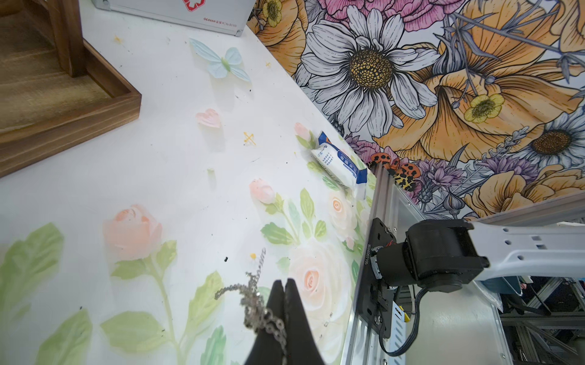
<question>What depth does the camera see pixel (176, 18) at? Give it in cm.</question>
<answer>around 34.5 cm</answer>
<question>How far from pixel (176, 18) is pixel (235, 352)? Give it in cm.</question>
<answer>around 45.8 cm</answer>
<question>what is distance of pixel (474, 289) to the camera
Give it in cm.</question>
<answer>around 60.5 cm</answer>
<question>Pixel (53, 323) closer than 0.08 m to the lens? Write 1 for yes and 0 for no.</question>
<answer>0</answer>
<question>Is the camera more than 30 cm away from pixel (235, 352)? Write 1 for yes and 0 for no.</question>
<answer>0</answer>
